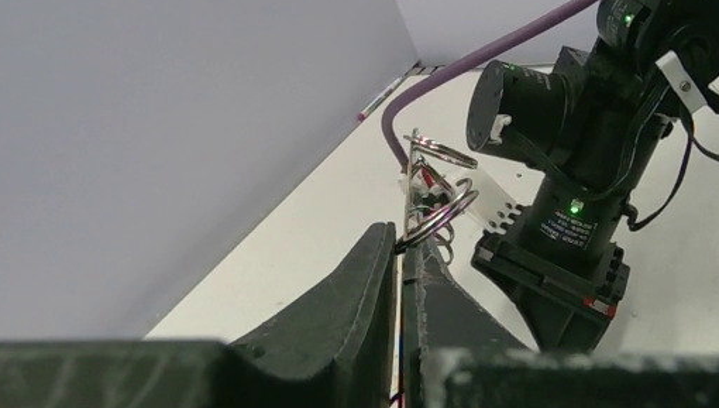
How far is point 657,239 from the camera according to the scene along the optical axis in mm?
518

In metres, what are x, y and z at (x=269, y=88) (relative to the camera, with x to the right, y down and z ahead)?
(-0.127, -0.168, 0.895)

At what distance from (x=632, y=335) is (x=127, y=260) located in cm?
58.6

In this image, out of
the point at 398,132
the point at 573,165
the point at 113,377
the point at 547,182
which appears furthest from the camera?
the point at 398,132

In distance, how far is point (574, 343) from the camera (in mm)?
411

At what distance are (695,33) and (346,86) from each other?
2.401 ft

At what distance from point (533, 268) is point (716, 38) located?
6.91 inches

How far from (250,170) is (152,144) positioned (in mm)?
149

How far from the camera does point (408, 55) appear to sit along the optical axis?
1.095 metres

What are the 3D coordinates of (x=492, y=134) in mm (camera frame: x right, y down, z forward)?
(77, -40, 341)

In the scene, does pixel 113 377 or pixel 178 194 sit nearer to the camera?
pixel 113 377

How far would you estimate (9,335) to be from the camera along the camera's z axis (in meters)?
0.697

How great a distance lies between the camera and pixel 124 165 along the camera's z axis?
76.1 cm

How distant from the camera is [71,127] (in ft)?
2.338

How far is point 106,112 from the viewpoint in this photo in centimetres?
73.6

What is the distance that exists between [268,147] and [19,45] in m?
0.339

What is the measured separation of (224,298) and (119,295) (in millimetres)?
134

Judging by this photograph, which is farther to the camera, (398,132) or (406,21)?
(406,21)

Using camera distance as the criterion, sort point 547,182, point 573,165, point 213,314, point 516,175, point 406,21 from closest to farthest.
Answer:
point 573,165 → point 547,182 → point 516,175 → point 213,314 → point 406,21

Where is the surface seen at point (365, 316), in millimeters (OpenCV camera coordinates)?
(1, 16, 90)

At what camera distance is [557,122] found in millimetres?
339

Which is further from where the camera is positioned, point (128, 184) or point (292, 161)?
point (292, 161)

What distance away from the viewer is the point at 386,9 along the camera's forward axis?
104.5cm
